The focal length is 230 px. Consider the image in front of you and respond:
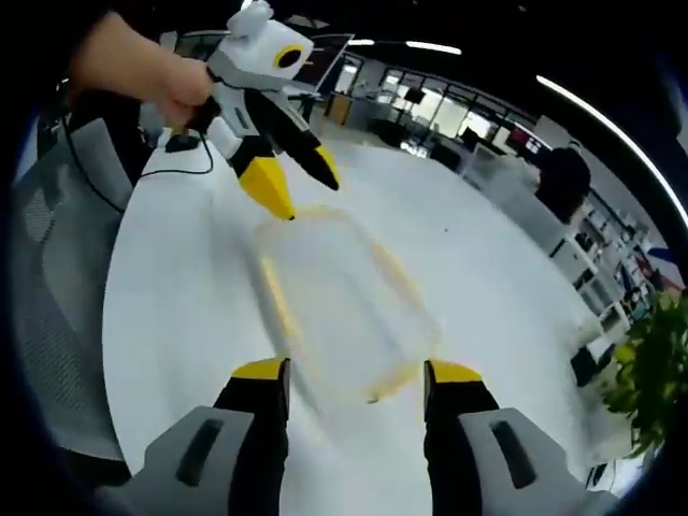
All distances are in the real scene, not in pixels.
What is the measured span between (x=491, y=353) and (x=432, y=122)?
560.4 cm

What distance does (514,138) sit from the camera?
2.168m

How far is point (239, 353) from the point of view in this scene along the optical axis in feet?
0.554

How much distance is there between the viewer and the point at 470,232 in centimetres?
50.1

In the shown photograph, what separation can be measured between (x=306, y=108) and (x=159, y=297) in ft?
2.823

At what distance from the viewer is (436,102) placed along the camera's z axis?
418.9cm

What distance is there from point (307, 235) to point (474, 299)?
270 millimetres

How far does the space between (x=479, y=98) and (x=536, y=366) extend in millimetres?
6098

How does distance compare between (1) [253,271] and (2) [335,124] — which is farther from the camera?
(2) [335,124]

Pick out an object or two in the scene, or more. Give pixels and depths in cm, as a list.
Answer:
- container (344, 296): 25.2 cm

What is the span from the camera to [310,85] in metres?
0.558

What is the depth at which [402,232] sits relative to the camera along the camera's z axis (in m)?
0.388

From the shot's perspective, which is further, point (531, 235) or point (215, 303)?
point (531, 235)

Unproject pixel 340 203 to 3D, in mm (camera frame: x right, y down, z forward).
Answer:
(-23, -103, 396)

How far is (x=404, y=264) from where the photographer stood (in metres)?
0.325

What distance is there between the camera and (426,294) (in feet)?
0.969

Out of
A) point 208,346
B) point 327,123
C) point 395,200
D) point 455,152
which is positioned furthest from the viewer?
point 327,123

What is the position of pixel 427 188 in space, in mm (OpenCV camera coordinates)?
(218, -216, 624)
